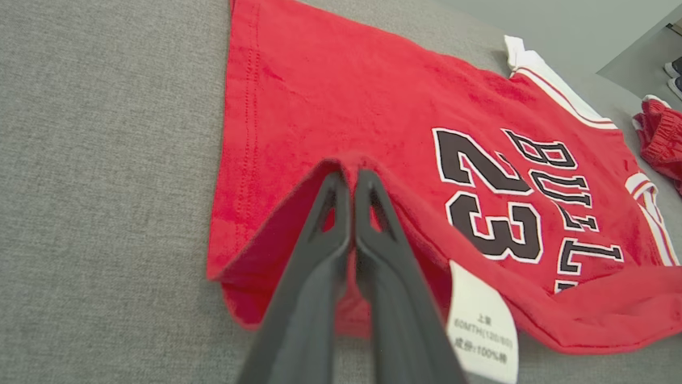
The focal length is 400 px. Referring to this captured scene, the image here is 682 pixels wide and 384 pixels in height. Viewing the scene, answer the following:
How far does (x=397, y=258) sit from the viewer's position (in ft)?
0.252

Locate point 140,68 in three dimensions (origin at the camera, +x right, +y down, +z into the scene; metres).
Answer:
(-0.102, -0.064, 0.197)

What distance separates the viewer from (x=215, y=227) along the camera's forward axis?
0.177 m

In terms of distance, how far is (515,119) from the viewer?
316 mm

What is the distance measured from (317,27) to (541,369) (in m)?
0.259

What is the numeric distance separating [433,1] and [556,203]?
0.261 metres

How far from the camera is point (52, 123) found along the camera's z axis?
0.167 m

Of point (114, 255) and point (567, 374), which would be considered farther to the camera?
point (567, 374)

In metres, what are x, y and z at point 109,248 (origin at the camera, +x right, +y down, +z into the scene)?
(-0.093, 0.022, 0.159)

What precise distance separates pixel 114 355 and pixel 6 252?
0.181 feet

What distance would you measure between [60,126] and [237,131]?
0.255ft

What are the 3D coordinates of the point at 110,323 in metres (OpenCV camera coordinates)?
(-0.087, 0.050, 0.152)

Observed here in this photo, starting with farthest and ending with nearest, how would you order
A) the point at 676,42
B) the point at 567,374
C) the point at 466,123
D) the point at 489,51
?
the point at 676,42 → the point at 489,51 → the point at 466,123 → the point at 567,374

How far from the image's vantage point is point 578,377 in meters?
0.246

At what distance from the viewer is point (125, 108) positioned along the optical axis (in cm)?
18.4

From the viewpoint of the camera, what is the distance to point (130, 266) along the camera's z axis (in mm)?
160

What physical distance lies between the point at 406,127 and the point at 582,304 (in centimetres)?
15.2

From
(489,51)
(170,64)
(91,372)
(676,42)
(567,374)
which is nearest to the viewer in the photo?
(91,372)

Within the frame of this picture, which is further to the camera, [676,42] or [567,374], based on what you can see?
[676,42]

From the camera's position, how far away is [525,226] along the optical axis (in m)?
0.265

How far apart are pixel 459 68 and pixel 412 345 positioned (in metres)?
0.301

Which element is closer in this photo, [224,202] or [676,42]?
[224,202]

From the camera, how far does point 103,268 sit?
15.6 centimetres
